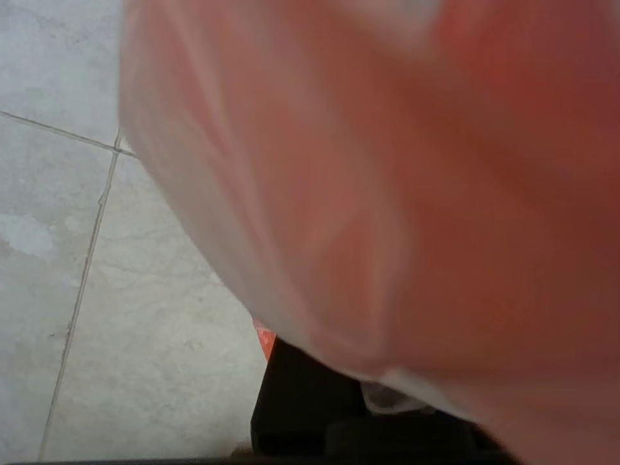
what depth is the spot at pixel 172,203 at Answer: approx. 33.6 centimeters
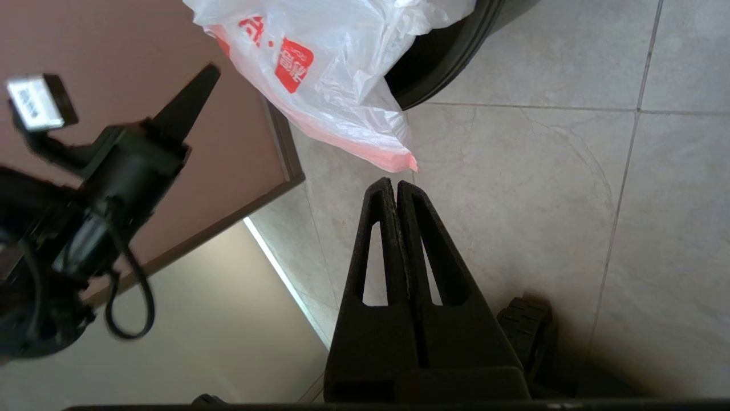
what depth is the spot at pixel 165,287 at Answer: approx. 102.1 centimeters
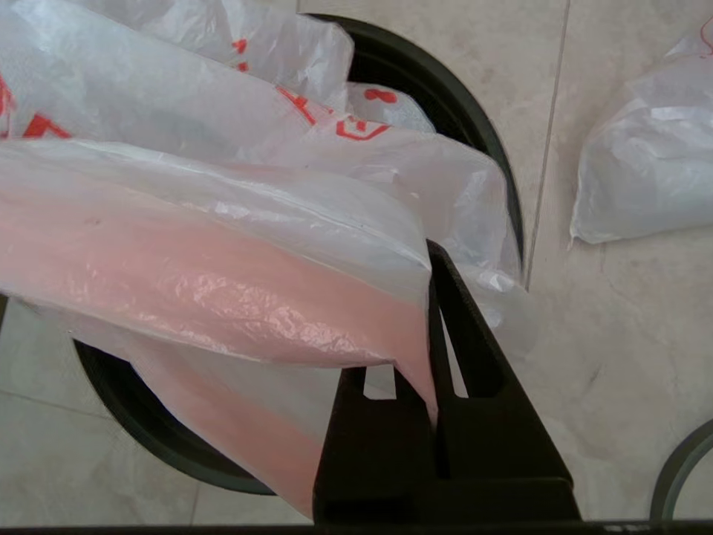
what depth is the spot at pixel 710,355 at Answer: approx. 43.3 centimeters
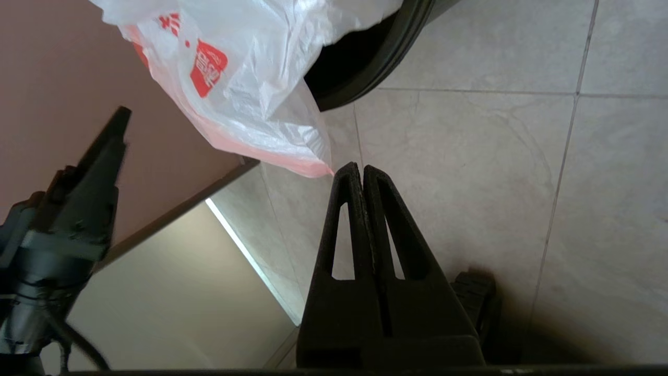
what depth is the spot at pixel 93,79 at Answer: approx. 54.4 centimeters
